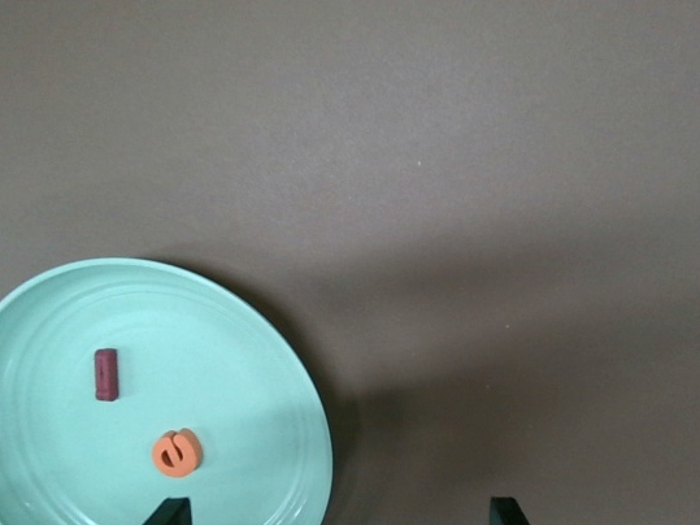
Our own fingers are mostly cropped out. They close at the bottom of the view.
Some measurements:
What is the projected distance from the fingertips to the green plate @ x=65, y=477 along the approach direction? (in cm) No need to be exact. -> 11 cm
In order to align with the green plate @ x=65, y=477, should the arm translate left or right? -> left
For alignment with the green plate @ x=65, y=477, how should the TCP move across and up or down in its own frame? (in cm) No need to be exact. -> left by 16 cm / down by 4 cm
